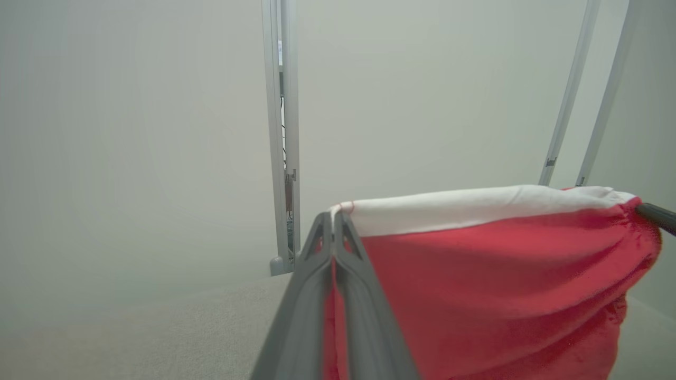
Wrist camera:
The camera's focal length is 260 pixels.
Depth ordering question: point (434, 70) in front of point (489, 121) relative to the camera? Yes.
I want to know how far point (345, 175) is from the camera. 755 mm.
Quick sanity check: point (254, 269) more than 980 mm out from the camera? No.
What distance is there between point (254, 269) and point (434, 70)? 767 mm.
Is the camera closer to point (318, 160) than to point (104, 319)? No.
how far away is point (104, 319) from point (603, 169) 1338 mm.
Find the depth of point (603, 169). 816 mm.
